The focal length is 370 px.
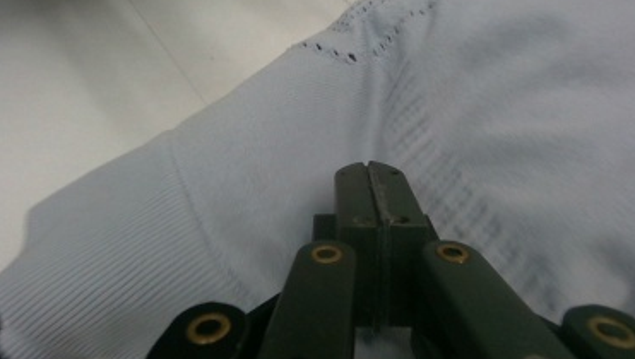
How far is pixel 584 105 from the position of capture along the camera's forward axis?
0.521 feet

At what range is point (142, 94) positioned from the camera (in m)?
0.185

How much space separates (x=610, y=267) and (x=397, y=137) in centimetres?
9.2

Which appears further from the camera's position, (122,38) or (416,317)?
(122,38)

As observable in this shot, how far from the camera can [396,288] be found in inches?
3.24

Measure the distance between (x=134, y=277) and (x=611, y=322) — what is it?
0.132 m

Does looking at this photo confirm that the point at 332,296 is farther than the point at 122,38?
No

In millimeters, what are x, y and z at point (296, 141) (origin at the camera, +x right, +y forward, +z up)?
(-9, 168, 17)

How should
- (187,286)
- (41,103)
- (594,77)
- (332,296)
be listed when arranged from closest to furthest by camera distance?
(332,296) → (187,286) → (594,77) → (41,103)

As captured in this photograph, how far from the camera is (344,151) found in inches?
6.55

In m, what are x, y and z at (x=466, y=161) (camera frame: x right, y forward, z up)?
(0.064, 0.158, 0.008)

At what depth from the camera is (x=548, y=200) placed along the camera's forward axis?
0.136m

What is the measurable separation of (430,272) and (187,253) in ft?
0.319

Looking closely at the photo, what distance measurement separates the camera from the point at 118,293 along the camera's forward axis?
12.6cm

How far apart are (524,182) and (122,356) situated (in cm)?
15.5

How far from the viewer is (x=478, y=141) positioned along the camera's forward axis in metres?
0.160

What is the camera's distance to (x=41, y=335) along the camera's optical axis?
11.7cm

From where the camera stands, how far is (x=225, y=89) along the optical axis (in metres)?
0.181

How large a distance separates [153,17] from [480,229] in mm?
199

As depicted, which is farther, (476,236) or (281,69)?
(281,69)

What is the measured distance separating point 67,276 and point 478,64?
0.616 feet

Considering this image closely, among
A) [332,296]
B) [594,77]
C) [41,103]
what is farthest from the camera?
[41,103]

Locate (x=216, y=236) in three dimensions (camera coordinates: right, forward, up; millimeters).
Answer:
(-38, 144, -22)
